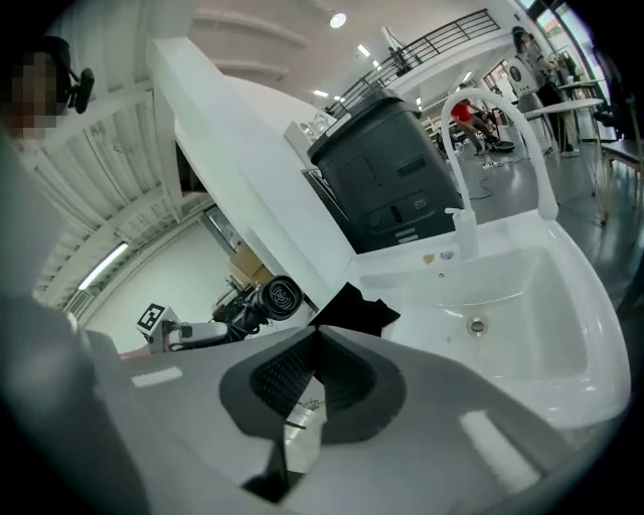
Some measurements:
What's the depth to pixel (x=202, y=186)?

2.416 metres

Which is further off, pixel (x=379, y=273) or the bag at (x=354, y=309)?

Pixel (x=379, y=273)

How much distance separates the camera from pixel (x=206, y=291)?

3.123 metres

how far apart the dryer at (x=279, y=299) and the bag at (x=354, y=309)

0.275 metres

pixel (x=288, y=193) further than 0.2 metres from cam

Yes

